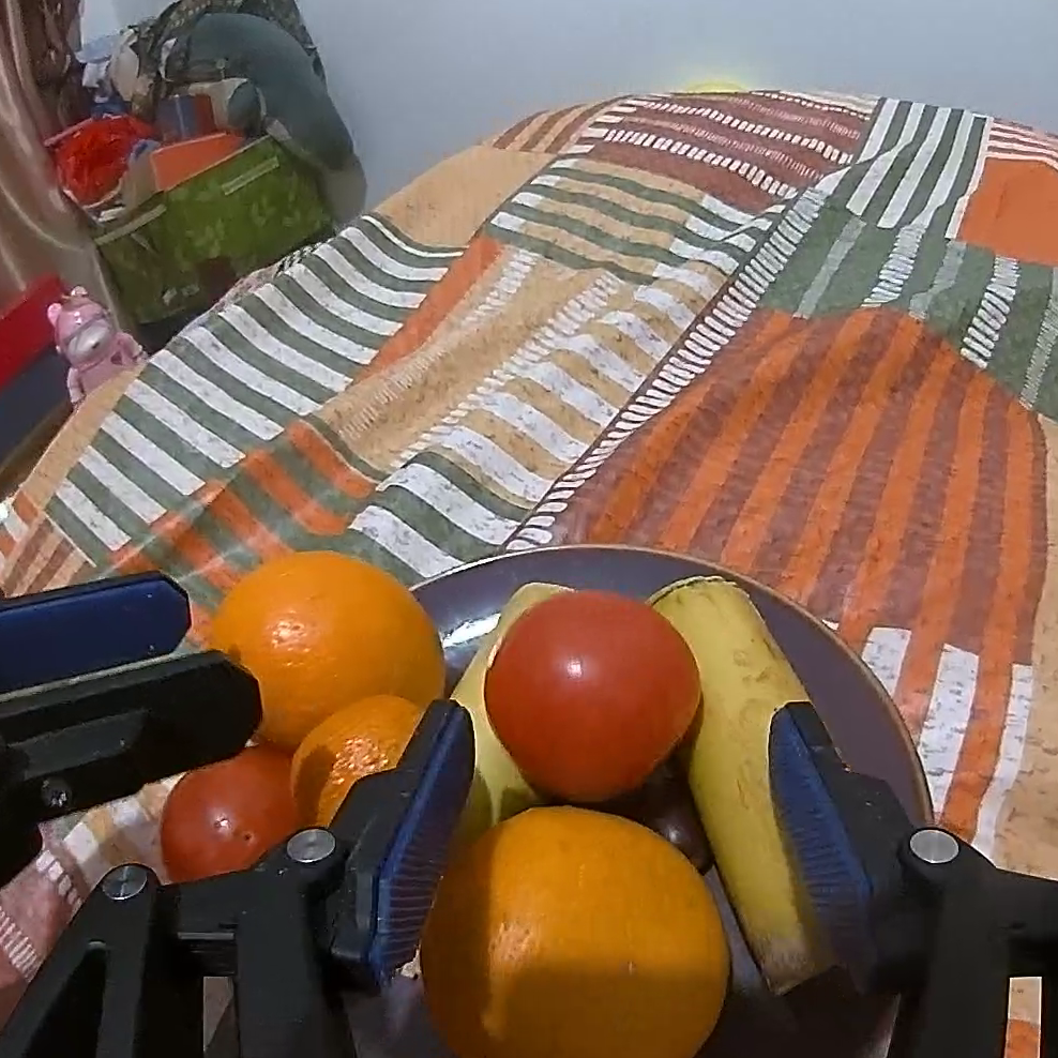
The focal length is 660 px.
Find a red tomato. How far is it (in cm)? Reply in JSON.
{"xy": [591, 677], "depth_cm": 12.7}
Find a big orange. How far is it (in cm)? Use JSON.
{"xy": [573, 942], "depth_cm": 10.0}
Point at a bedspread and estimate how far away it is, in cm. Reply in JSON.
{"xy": [901, 362], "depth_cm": 27.8}
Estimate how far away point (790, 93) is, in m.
0.462
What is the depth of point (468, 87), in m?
1.107
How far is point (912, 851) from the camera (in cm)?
7.2
